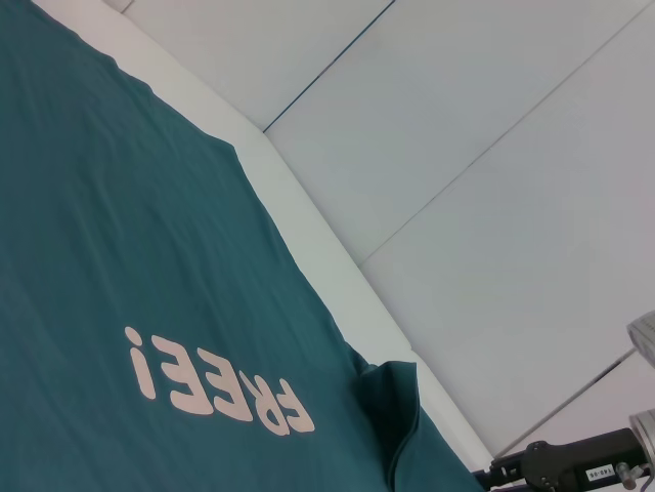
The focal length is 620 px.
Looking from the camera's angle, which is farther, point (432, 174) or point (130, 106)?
point (432, 174)

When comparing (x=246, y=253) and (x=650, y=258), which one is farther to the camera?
(x=650, y=258)

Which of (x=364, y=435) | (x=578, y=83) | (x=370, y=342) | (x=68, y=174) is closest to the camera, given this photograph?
(x=68, y=174)

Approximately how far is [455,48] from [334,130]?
26.0 cm

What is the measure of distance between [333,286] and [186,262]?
1.203 ft

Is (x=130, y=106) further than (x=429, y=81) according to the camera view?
No

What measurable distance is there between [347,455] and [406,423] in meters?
0.097

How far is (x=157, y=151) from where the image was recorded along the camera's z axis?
62.1cm

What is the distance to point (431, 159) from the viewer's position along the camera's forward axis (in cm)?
106.5

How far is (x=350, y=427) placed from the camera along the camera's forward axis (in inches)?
20.51

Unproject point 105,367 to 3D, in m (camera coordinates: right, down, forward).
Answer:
(-0.108, 0.059, 0.315)

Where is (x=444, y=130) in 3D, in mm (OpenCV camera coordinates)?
(210, -204, 1062)

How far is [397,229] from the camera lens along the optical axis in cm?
106.8

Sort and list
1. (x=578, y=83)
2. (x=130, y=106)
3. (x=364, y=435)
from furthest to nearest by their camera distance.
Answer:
1. (x=578, y=83)
2. (x=130, y=106)
3. (x=364, y=435)

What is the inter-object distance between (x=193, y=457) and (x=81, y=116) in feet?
1.083

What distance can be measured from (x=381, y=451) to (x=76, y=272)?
1.010ft

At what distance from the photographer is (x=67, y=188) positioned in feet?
1.371

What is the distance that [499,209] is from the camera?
38.68 inches

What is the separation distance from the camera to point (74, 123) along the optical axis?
1.657 ft

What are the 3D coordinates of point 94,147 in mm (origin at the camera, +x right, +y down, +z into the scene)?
(-182, -83, 505)

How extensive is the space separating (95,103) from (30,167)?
200 millimetres

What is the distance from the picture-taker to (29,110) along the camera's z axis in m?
0.457

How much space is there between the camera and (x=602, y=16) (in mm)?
960
